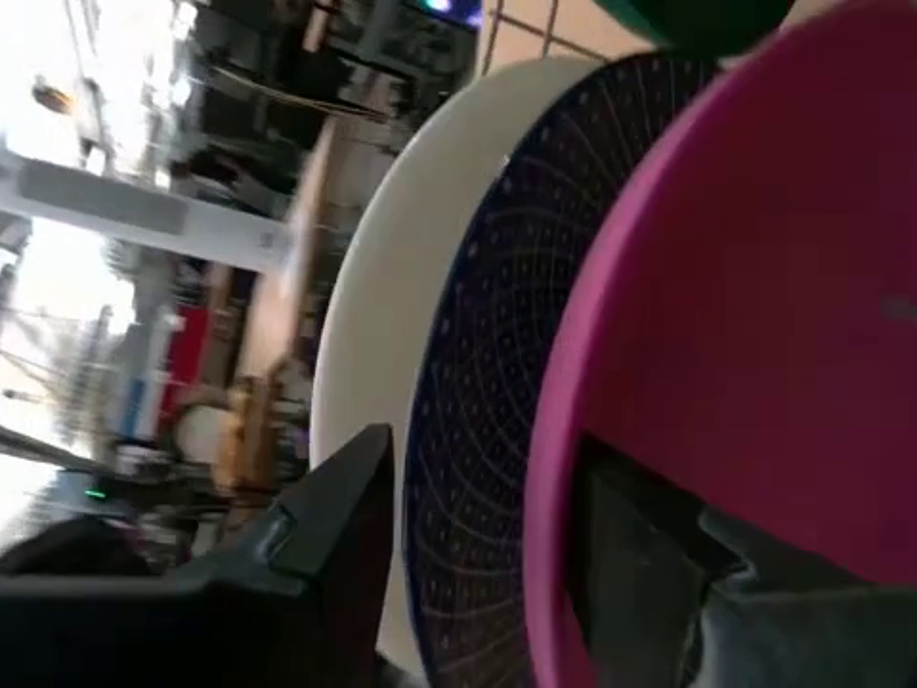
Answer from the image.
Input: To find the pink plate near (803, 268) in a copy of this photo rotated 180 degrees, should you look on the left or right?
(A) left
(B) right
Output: (A) left
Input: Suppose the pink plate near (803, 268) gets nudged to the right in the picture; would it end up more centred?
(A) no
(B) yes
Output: (A) no
